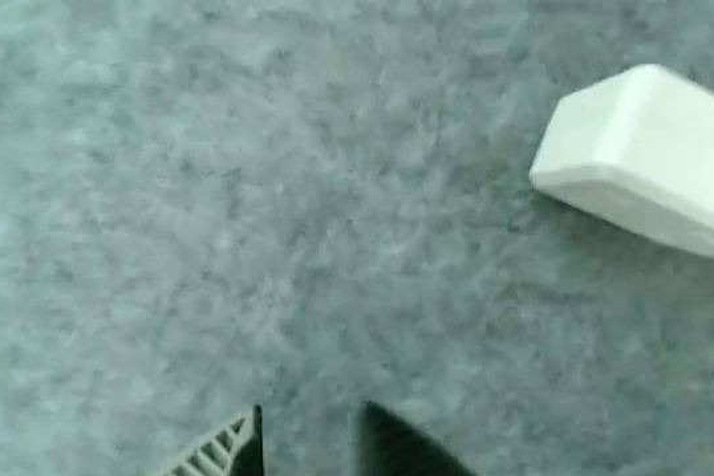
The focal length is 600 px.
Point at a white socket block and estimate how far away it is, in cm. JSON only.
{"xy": [642, 149], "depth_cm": 10.5}
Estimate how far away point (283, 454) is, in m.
0.136
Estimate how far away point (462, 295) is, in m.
0.135
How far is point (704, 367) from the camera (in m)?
0.139
